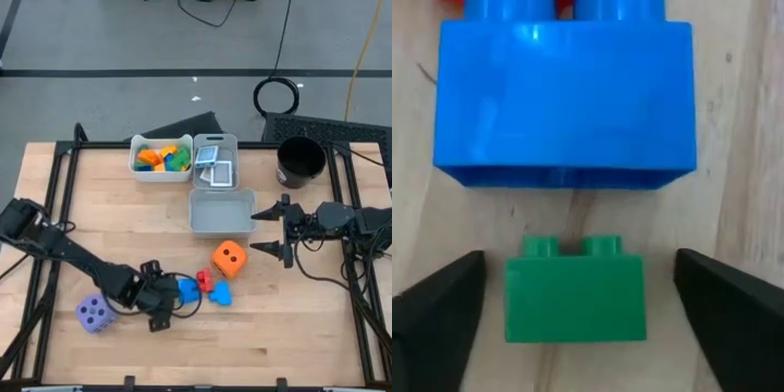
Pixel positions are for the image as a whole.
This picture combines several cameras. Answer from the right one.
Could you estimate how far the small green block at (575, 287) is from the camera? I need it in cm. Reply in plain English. About 8.3 centimetres from the camera.
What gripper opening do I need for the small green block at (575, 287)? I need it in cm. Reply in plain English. 2.1 centimetres
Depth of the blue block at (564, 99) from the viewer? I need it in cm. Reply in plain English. I'd estimate 8.8 centimetres.
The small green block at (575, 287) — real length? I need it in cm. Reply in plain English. Best guess, 3.3 centimetres.
